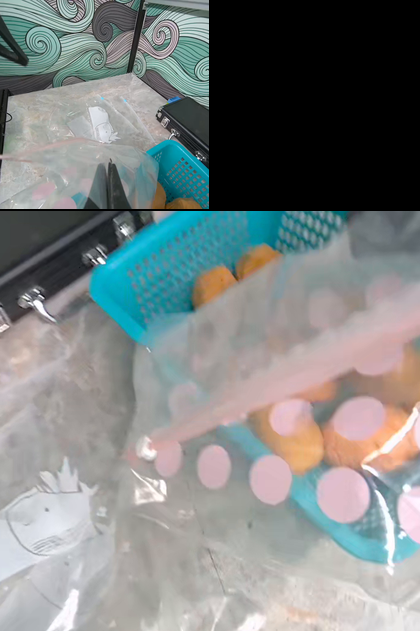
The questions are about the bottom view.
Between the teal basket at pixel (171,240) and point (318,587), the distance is 345 millimetres.
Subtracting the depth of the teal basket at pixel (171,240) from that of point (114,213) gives 80 millimetres.
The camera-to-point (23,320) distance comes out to 512 millimetres.
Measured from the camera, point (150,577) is 369 millimetres away.
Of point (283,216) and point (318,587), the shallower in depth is point (318,587).
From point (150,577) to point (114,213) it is 408 millimetres.
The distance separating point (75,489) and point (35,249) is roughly 274 millimetres.
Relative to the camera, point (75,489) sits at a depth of 409 millimetres.
